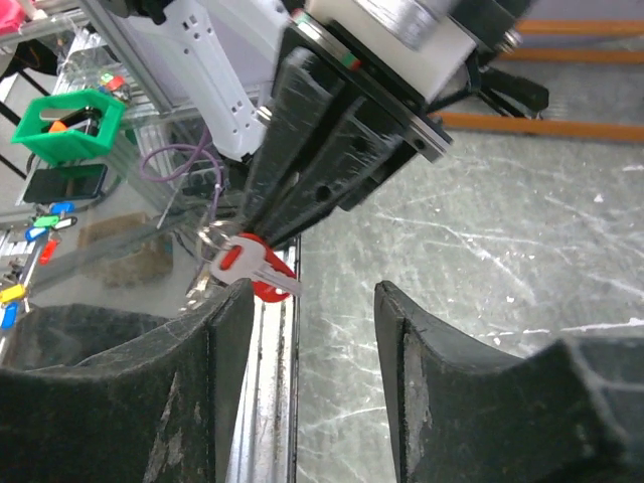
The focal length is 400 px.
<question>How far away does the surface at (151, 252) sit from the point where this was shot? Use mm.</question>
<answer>656 mm</answer>
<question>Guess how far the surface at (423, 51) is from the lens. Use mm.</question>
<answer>137 mm</answer>
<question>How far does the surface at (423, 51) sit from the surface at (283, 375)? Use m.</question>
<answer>0.459 m</answer>
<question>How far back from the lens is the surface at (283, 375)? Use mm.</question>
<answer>515 mm</answer>
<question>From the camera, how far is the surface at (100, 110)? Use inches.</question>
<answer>31.1 in</answer>
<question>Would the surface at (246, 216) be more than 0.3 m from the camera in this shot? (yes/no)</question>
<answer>no</answer>
